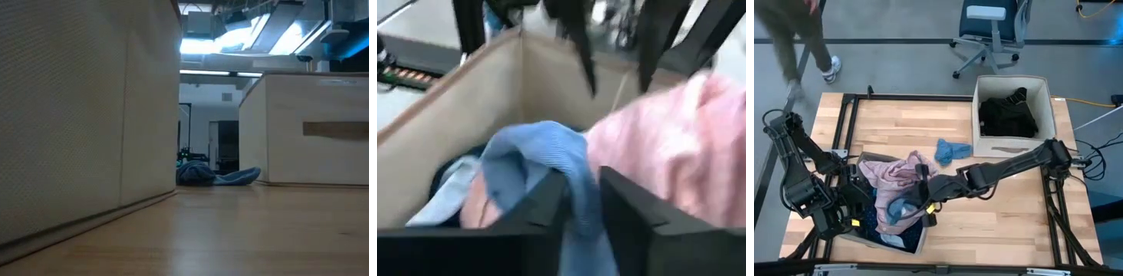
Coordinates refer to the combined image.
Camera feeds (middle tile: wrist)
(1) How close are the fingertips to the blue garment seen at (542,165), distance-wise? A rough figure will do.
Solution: The blue garment seen at (542,165) is located 2 centimetres from the end effector's fingertips.
